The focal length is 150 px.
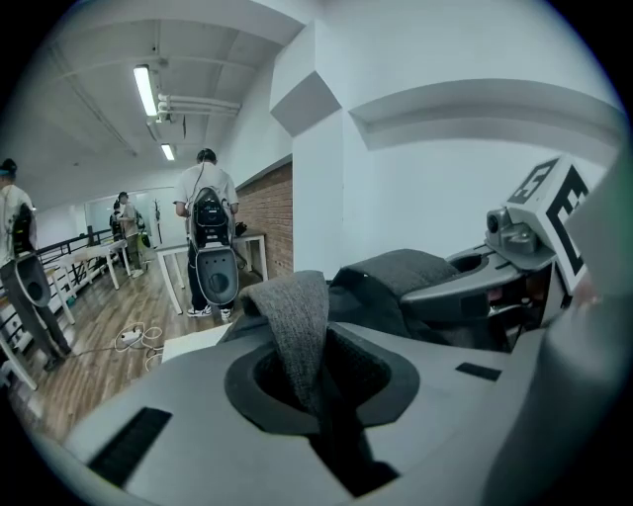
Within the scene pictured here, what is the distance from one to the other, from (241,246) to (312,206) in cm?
290.3

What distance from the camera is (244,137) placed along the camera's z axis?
66.68 inches

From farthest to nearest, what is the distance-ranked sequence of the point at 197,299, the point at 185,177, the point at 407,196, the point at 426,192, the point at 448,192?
the point at 197,299, the point at 185,177, the point at 407,196, the point at 426,192, the point at 448,192

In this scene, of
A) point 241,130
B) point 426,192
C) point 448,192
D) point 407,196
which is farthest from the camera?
point 241,130

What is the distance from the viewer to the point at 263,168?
4.350 feet

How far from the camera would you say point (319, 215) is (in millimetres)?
759

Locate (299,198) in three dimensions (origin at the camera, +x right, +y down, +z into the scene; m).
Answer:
(-0.110, -0.324, 0.876)

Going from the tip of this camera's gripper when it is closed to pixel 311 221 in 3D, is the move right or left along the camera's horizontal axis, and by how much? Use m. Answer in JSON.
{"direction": "left", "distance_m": 0.043}

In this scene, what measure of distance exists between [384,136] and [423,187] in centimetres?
31.6

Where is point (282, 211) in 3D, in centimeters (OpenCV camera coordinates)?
(-35.6, -40.5, 148.3)

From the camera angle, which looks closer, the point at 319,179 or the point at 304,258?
the point at 319,179

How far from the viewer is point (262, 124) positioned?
1247mm

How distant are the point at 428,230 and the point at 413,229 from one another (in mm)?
65

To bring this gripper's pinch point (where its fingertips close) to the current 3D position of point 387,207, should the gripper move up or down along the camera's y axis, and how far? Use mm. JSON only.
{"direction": "up", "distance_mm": 268}

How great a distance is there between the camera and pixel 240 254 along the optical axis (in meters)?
3.457

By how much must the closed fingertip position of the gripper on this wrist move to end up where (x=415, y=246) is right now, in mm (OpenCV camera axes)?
(429, -76, 488)

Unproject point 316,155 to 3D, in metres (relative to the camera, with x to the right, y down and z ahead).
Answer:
(-0.002, -0.493, 0.695)

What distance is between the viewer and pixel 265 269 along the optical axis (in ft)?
6.792

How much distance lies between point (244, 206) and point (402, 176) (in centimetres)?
255.9

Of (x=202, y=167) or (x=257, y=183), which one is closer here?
(x=202, y=167)

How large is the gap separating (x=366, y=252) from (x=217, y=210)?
42.93 inches

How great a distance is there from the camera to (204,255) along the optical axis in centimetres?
102.2

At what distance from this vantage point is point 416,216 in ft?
1.872

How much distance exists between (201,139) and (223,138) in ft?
2.988

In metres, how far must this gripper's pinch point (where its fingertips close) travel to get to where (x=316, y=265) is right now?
0.758

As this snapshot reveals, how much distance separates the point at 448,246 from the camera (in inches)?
19.30

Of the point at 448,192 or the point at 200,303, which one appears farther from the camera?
the point at 200,303
